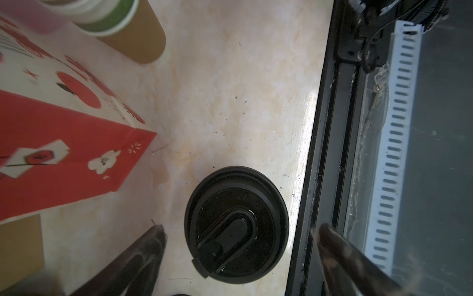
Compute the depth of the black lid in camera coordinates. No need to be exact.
13cm or so.
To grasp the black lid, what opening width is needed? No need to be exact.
Roughly 8cm.
